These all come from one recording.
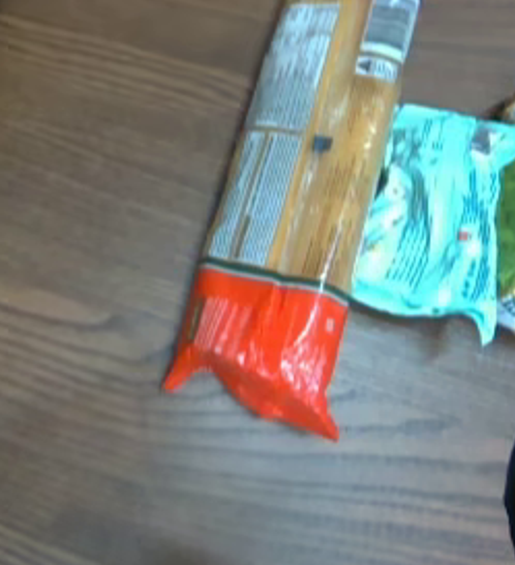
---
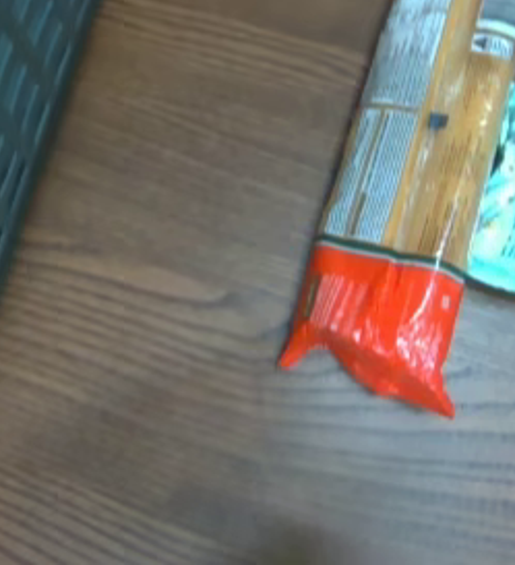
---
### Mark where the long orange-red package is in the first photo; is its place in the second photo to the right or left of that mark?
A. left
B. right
B

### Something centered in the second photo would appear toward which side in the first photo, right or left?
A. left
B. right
A

